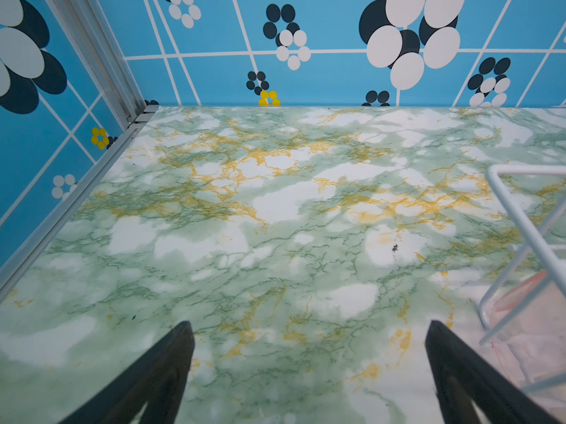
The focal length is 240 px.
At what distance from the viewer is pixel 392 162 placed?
284 millimetres

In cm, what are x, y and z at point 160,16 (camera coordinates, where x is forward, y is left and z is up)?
(34.8, 17.6, 26.5)

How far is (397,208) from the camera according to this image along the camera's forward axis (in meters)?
0.239

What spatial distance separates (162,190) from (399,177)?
272 mm

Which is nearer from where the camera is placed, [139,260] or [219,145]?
[139,260]

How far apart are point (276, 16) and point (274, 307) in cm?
36.6

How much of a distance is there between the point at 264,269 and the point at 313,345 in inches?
2.68

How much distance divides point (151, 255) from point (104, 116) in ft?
0.983

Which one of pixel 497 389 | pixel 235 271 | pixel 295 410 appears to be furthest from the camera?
pixel 235 271

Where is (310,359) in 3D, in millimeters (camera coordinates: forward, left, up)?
(167, -20, -94)

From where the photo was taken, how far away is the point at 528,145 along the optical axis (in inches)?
11.30

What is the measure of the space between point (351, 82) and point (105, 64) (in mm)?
380

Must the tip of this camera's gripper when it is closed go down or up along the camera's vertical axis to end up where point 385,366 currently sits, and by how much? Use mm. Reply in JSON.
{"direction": "down", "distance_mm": 52}

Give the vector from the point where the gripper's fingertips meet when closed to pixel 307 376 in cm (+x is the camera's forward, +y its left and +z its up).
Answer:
(6.6, -0.8, -5.6)

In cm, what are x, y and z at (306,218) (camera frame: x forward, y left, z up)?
(24.1, -2.6, -0.5)

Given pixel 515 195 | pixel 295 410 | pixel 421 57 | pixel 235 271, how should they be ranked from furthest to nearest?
pixel 421 57 → pixel 515 195 → pixel 235 271 → pixel 295 410

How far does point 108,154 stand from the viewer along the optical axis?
381 mm

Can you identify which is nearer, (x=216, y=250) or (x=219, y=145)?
(x=216, y=250)

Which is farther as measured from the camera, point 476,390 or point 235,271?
point 235,271

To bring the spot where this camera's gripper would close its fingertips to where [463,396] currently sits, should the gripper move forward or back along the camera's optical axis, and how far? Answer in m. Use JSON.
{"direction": "back", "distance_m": 0.021}

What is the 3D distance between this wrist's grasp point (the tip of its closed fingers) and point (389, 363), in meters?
0.103

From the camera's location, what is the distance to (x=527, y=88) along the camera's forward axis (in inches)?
14.41

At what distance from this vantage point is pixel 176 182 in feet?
0.944

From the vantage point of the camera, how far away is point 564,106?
1.234ft

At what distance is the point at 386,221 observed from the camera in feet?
0.758

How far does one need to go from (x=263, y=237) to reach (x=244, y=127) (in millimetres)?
187

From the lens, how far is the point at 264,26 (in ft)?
1.131
